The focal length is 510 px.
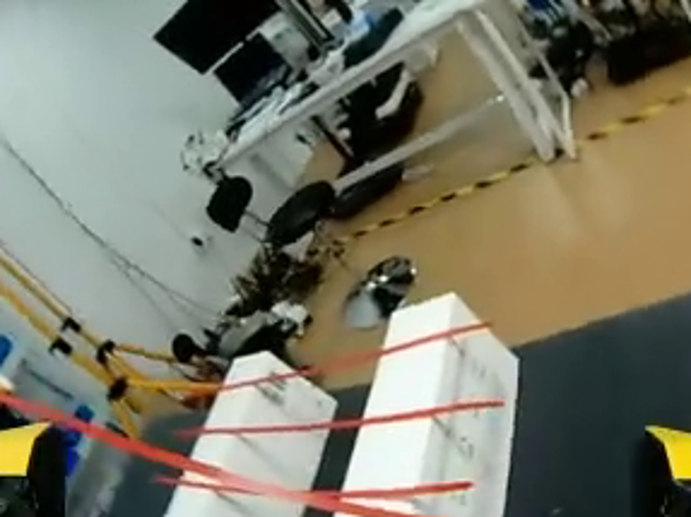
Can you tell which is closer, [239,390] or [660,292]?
[239,390]

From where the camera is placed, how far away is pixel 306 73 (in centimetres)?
228.5

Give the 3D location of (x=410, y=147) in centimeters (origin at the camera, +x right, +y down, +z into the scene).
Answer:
(32.4, -55.0, 247.7)

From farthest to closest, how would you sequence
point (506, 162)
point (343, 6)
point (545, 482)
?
point (343, 6) > point (506, 162) > point (545, 482)

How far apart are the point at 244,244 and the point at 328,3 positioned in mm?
1741

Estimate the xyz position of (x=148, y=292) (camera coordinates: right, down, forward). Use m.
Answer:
(-1.094, 0.199, 2.674)

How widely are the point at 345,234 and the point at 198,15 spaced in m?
1.386

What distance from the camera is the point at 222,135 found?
2514mm

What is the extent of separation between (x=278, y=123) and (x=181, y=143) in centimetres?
133.8

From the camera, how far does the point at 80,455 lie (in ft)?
5.404

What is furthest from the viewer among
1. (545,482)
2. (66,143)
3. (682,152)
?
(66,143)

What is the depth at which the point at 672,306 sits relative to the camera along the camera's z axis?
344 millimetres

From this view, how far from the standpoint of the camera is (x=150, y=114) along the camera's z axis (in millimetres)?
3051

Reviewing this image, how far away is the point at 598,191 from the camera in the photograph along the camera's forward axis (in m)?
1.603

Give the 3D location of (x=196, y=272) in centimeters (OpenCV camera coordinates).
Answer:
(-89.4, 9.4, 296.2)

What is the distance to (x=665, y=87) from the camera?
1652 mm

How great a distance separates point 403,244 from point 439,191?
329mm

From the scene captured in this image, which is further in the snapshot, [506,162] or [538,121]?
[506,162]

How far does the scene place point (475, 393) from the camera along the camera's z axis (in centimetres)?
35.5

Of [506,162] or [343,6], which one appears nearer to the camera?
[506,162]

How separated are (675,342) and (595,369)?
0.225 ft

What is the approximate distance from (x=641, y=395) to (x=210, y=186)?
10.477 ft

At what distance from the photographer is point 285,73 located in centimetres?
236.9
